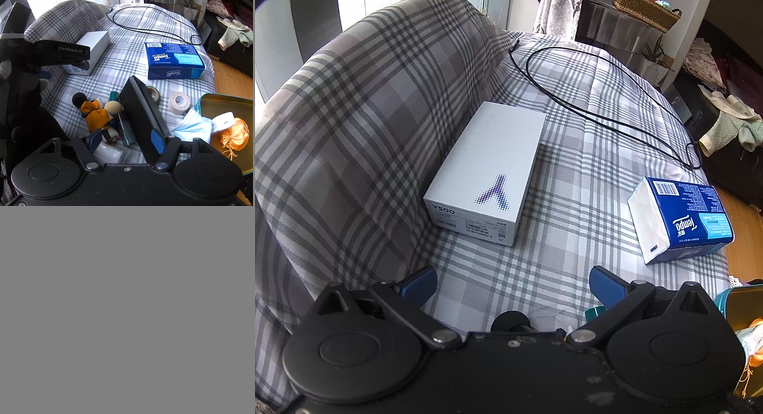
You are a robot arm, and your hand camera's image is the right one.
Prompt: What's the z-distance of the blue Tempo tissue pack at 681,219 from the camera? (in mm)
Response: Somewhere near 230 mm.

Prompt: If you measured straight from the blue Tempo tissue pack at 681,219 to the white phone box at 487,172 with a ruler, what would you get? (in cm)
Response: I get 22.9 cm.

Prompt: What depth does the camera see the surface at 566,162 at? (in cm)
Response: 33.3 cm.

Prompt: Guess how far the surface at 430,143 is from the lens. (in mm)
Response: Somewhere near 219 mm.

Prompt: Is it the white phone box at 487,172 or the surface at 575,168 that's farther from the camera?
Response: The surface at 575,168, it's more distant.

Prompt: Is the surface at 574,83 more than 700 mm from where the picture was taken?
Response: no

